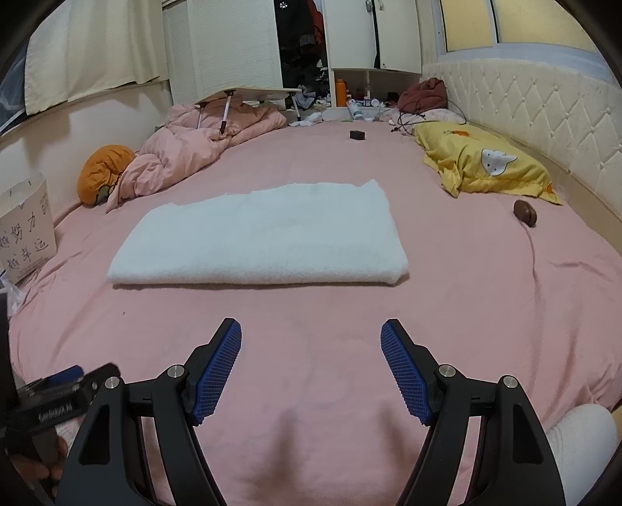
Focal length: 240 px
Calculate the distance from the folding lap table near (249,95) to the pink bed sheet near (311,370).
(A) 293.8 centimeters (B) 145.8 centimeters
B

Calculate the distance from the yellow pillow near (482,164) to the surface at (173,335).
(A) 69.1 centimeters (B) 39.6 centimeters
A

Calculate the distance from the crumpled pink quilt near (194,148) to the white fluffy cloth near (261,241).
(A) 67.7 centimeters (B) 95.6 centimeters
A

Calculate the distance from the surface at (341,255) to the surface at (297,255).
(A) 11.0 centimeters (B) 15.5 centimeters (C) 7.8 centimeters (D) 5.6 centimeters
D

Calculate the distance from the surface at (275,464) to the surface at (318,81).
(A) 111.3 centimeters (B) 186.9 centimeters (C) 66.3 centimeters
B

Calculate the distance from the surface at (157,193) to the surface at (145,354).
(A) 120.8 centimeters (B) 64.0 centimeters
B

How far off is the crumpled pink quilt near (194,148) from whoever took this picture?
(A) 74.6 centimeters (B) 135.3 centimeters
A

